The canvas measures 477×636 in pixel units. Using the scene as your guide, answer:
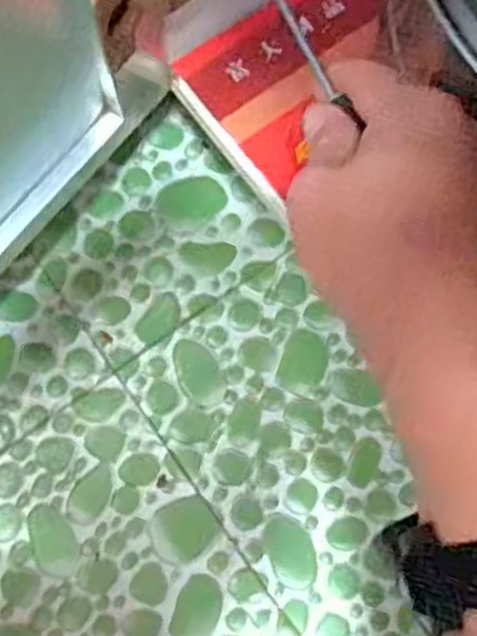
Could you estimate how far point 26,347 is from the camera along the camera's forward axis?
0.58 metres

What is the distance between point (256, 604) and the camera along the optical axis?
0.54m

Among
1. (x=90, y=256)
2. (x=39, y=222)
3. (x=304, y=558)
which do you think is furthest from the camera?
(x=90, y=256)

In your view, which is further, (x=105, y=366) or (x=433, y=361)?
(x=105, y=366)

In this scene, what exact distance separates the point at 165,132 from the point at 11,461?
0.27 meters

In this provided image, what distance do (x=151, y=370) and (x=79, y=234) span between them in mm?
117

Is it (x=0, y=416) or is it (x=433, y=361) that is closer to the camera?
(x=433, y=361)

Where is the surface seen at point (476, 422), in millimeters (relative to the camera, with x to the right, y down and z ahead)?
(79, 35, 274)

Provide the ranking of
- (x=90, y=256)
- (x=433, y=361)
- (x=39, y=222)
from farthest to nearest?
(x=90, y=256), (x=39, y=222), (x=433, y=361)

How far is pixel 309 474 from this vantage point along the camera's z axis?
0.56 meters

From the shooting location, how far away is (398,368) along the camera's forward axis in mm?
295

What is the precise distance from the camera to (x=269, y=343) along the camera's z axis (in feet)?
1.92

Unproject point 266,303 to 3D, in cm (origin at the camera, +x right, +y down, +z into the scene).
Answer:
(2.0, -1.0, 59.1)

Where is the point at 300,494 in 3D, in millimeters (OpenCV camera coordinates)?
(42, 121, 558)

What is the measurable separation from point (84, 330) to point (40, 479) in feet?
0.36

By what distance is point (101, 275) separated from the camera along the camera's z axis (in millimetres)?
598

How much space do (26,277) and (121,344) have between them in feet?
0.29

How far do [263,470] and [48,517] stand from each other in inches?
6.00

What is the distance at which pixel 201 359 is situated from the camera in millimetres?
583

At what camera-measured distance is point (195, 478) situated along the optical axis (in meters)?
0.56

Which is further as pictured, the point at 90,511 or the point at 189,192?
the point at 189,192

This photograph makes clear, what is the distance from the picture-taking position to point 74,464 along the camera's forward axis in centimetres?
56.2

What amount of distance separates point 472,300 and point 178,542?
0.33 m
